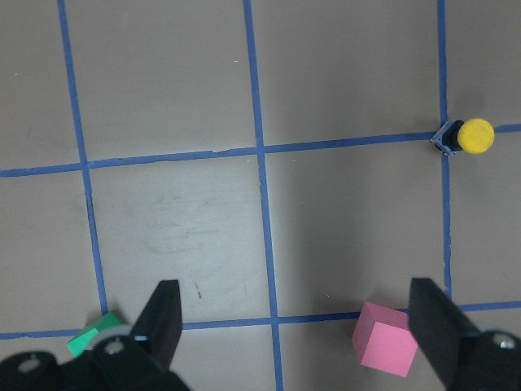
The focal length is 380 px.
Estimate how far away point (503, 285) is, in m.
0.519
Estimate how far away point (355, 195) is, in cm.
50.8
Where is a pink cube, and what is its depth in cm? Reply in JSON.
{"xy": [385, 339], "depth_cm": 46.9}
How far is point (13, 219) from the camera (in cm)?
52.6
